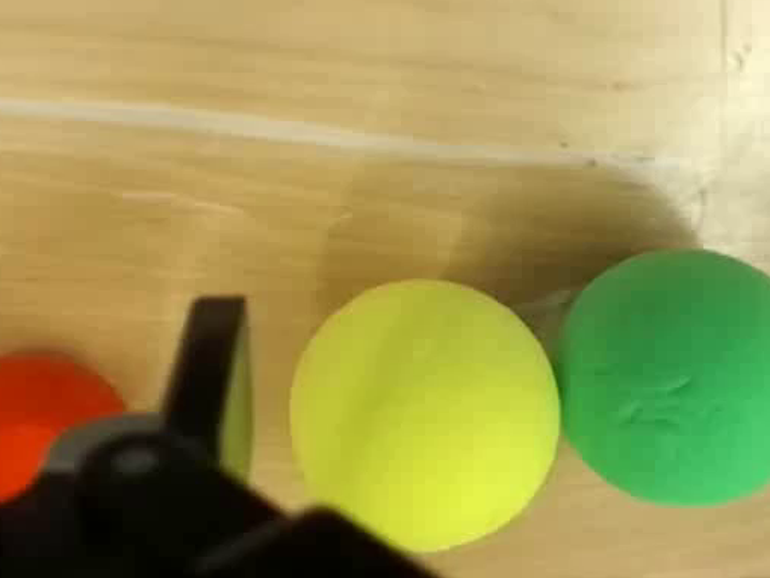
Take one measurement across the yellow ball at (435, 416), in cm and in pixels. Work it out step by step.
Real size ≈ 6.1 cm
Endpoints: (305, 345), (546, 478)
Size in pixels = √((546 - 305)² + (478 - 345)²) = 275 px
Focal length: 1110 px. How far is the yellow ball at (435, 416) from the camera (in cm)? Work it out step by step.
Distance = focal length · real size / size in pixels = 1110 · 6.1 / 275 = 24.6 cm
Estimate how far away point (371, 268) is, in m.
0.27
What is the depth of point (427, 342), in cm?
23.7
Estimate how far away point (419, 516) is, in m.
0.24
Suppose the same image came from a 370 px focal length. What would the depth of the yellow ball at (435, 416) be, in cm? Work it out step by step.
Distance = focal length · real size / size in pixels = 370 · 6.1 / 275 = 8.2 cm
